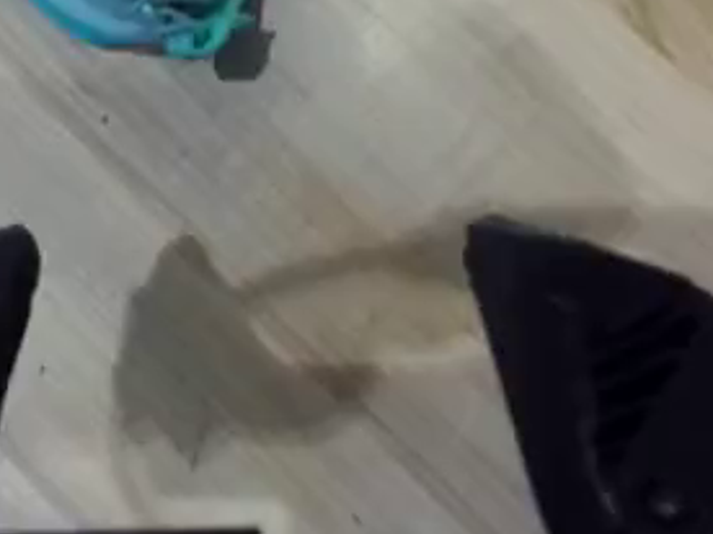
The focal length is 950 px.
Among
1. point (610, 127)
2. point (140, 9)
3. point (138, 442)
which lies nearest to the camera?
point (140, 9)

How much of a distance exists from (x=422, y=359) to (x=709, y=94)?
0.110m

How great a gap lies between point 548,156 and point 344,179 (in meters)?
0.059

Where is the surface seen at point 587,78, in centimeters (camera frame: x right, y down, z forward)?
(6.5, -5.4, 27.4)

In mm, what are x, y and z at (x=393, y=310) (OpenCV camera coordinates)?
(10, 13, 285)

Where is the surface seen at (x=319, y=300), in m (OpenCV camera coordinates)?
(-0.012, 0.010, 0.286)

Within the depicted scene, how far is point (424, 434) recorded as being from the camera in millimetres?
287

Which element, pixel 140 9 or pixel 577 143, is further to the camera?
pixel 577 143

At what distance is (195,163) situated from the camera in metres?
0.286

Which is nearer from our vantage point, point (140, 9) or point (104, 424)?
point (140, 9)

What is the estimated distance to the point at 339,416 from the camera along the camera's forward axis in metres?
0.289

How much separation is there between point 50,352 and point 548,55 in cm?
17.7

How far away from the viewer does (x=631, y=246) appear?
0.278 meters

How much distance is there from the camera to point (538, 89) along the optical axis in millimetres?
276

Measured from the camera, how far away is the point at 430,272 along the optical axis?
0.928ft

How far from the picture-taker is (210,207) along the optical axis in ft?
0.941

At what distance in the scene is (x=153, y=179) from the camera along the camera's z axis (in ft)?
0.943

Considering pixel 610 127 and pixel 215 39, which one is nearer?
pixel 215 39

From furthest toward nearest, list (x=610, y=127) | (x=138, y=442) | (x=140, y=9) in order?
(x=138, y=442) > (x=610, y=127) > (x=140, y=9)

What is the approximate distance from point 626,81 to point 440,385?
0.102 m

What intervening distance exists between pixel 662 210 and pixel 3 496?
8.64 inches

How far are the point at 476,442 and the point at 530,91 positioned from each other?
103mm

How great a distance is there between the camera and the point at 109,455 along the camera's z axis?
296 millimetres
